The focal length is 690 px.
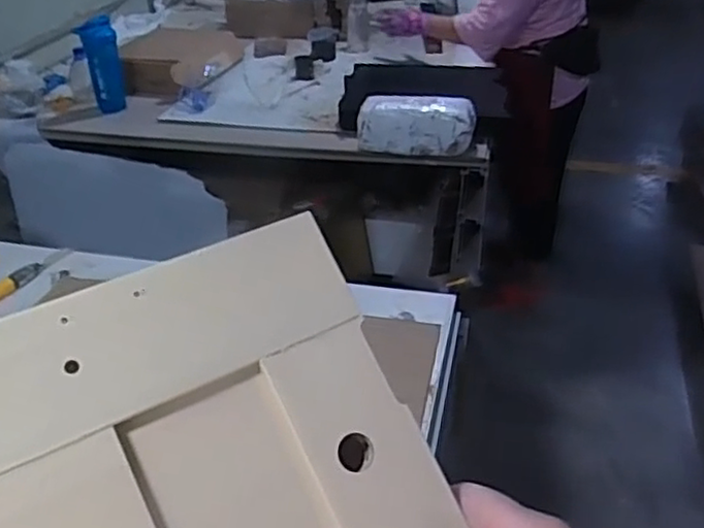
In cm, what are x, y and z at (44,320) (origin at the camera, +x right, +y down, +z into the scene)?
(-10.9, 2.0, 24.4)

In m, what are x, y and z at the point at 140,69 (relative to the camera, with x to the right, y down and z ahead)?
(-0.576, -0.531, 1.869)

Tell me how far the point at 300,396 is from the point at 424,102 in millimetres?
1354

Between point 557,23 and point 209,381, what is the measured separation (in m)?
2.051

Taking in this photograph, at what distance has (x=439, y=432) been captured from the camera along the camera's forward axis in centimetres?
89.5

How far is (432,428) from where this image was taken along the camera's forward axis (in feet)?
2.914

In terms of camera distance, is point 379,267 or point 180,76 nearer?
point 180,76

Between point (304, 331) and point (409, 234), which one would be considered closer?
point (304, 331)

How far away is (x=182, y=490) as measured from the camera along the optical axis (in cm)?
24.3

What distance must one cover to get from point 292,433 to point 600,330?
2508mm

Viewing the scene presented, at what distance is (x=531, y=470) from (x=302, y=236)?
233.5cm

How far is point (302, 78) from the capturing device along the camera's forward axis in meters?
2.051

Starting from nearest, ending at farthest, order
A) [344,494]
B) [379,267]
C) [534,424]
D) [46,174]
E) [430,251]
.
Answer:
[344,494], [46,174], [430,251], [379,267], [534,424]

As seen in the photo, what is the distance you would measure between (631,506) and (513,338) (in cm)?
94.4

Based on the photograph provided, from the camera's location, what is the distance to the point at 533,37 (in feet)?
6.824

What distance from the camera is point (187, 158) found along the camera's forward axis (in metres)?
1.841

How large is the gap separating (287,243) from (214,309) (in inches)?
1.65

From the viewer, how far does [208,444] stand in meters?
0.251

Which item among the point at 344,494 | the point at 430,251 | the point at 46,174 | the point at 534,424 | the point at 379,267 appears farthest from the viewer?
the point at 534,424

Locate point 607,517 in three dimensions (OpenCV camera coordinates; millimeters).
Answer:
(720, 714, 1930)

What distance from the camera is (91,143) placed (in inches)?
70.67

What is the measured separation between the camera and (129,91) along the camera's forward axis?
1915 mm
